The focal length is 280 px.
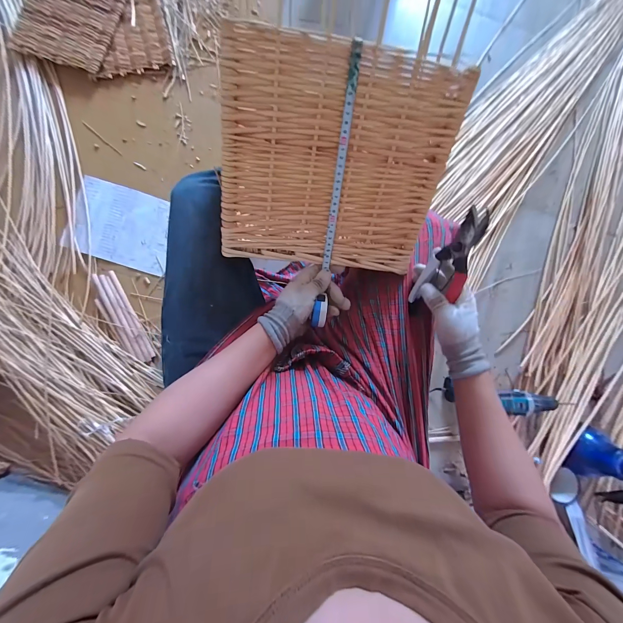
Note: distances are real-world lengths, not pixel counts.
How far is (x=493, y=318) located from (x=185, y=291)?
884mm

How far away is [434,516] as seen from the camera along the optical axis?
215 mm

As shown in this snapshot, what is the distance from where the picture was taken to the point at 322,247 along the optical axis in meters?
0.449

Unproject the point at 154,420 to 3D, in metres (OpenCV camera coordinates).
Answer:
(-0.184, 0.128, 0.332)

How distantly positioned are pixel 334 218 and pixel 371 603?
15.80 inches

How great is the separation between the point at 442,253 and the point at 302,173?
235 mm

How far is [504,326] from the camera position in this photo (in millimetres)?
866

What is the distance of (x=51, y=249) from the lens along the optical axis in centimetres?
78.8

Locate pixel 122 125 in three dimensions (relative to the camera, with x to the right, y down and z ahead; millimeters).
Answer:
(-555, -547, 829)

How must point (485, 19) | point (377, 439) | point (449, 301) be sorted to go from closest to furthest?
point (377, 439), point (449, 301), point (485, 19)

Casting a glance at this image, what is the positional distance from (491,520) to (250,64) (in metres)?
0.617

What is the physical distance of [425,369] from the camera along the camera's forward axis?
0.472 metres

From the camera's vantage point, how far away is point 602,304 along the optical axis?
2.788ft

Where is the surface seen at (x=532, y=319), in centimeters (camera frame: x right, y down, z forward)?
(67.3, 2.4, 85.7)

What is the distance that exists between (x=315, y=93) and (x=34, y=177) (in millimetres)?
915

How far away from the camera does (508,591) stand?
18.0cm

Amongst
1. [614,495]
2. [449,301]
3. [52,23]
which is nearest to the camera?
[449,301]

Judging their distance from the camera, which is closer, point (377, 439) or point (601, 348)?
point (377, 439)

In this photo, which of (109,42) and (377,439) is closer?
(377,439)

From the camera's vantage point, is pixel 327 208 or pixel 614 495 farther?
pixel 614 495

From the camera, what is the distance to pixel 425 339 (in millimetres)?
477

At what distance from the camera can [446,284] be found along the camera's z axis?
1.400 ft

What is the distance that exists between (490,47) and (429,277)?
0.982m
